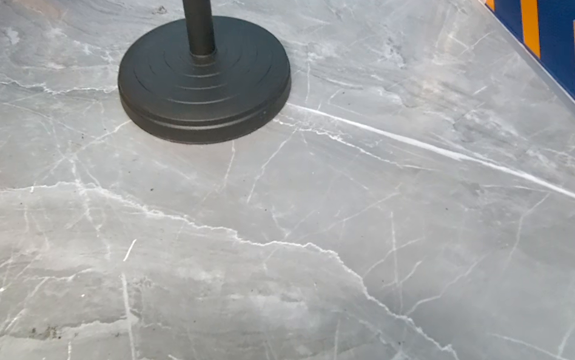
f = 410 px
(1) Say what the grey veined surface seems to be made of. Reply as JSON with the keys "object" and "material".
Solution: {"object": "grey veined surface", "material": "marble or marble-look tile"}
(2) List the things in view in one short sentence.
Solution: A round black base with a pole stands on a grey marble-patterned surface, with part of a dark blue and orange striped item in the top right corner.
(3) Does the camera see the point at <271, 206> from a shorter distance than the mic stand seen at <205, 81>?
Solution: yes
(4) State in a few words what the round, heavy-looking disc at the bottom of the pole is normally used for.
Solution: Keeping the pole upright and steady
